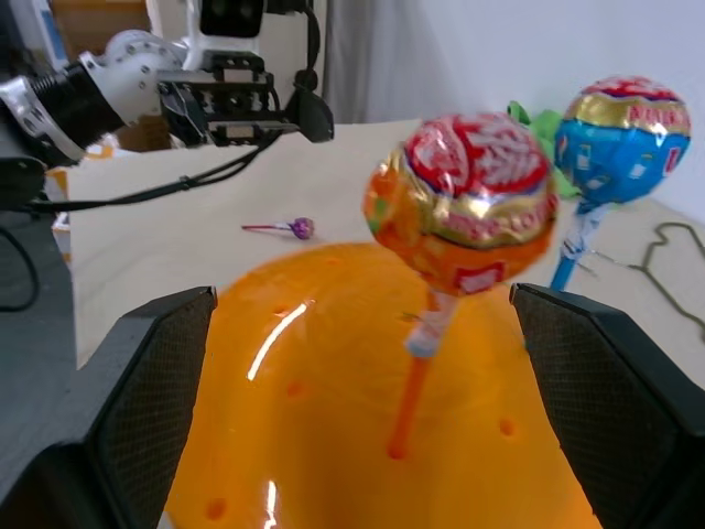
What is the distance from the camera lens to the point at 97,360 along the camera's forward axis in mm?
65

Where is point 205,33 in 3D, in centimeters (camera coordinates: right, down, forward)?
(-9.0, -14.8, 27.3)

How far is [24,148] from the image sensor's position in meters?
0.307

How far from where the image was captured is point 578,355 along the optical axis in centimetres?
7.8

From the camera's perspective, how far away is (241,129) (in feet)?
0.962

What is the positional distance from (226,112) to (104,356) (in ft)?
0.836

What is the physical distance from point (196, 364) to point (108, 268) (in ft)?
1.397

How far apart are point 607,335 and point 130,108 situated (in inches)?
13.80

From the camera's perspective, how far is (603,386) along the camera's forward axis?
71 mm

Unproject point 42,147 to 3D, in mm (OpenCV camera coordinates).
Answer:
(-224, -87, 313)

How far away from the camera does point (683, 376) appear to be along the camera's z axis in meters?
0.063

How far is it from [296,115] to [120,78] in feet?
0.428

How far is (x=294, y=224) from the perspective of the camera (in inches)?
20.06

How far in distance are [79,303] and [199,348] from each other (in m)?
0.390

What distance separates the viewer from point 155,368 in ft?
0.233

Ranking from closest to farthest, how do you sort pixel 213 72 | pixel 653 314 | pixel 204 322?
pixel 204 322 < pixel 213 72 < pixel 653 314

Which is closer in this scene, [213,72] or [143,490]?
[143,490]

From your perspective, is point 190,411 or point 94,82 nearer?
point 190,411

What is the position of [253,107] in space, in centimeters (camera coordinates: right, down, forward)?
(-6.3, -10.7, 29.3)

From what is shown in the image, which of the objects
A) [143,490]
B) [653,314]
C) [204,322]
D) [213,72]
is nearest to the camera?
[143,490]

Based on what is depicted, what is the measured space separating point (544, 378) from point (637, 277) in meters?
0.477

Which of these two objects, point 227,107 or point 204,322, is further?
point 227,107

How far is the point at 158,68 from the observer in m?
0.308
